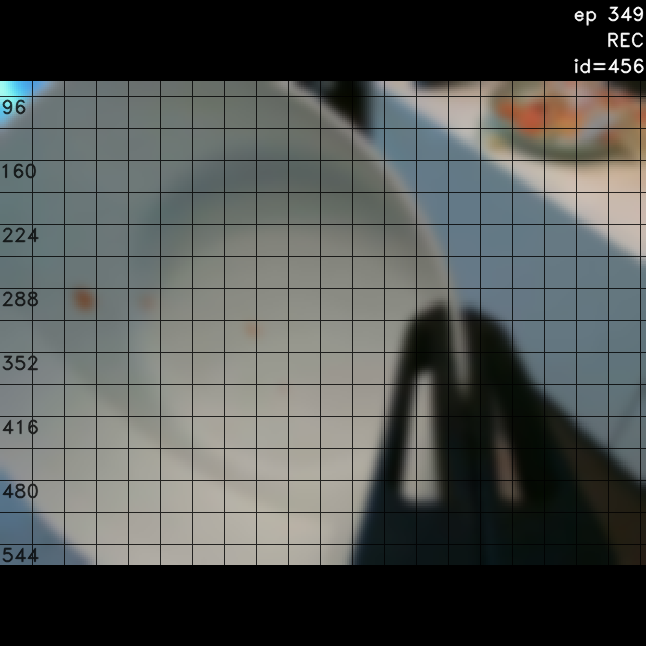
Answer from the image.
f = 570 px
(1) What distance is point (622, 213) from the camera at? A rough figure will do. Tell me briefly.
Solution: 608 mm, roughly.
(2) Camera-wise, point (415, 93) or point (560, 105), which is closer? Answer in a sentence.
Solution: That's point (560, 105).
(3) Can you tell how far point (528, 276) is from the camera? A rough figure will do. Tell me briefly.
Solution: 732 mm or so.
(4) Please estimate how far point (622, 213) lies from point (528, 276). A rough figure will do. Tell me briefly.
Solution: Around 152 mm, point to point.
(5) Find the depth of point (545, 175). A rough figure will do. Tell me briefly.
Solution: Looks like 666 mm.
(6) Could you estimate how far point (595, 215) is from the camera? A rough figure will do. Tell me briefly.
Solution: 609 mm from the camera.
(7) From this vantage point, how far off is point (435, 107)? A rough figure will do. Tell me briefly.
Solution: Depth: 795 mm.
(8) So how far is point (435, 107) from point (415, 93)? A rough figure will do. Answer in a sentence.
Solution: It comes to 47 mm.
